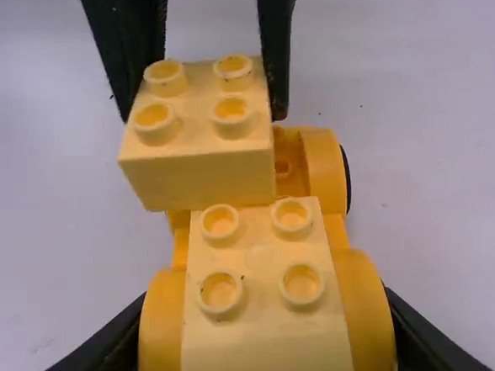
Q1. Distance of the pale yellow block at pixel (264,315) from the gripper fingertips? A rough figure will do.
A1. roughly 3 cm

